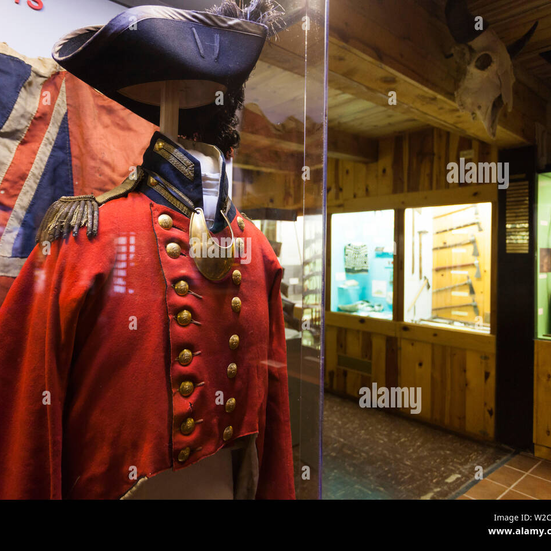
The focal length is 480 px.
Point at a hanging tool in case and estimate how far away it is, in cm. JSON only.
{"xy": [421, 252], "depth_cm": 386.4}
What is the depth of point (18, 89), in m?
1.143
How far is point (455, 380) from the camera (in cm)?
354.6
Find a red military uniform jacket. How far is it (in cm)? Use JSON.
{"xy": [135, 351], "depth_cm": 85.5}
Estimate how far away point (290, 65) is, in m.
1.147
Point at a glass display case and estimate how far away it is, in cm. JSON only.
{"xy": [449, 265], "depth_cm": 365.5}
